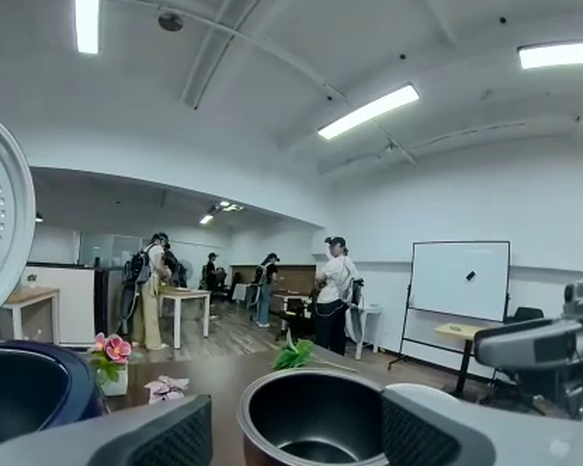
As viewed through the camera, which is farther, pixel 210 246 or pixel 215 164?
pixel 210 246

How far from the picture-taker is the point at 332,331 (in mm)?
2215

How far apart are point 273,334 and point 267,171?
108.31 inches

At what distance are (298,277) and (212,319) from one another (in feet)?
6.785

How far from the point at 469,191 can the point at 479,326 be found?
1.696 meters

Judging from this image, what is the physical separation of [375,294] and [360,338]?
85.4 cm

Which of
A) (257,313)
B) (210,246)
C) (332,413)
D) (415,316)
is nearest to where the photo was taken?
(332,413)

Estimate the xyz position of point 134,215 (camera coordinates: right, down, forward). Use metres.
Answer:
(-4.208, -0.671, 5.143)

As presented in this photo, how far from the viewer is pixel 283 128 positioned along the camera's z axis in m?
3.374

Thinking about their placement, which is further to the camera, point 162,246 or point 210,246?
point 210,246

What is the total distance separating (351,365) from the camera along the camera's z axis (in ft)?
2.134

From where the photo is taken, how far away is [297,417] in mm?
277

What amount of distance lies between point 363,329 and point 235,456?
8.883 feet

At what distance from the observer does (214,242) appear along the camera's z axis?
565.5 cm

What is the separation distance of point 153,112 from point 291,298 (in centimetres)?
363.6

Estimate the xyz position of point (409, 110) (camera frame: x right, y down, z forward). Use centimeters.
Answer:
(139.0, -157.2, 235.5)

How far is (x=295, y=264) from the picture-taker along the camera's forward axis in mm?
4699

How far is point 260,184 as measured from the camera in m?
3.364

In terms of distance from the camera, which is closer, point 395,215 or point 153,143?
point 153,143

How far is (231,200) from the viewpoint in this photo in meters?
3.060

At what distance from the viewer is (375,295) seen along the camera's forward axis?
3089 millimetres

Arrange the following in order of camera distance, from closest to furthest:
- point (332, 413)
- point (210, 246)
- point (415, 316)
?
point (332, 413), point (415, 316), point (210, 246)

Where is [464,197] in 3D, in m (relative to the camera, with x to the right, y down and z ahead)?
(2.210, -0.586, 2.366)
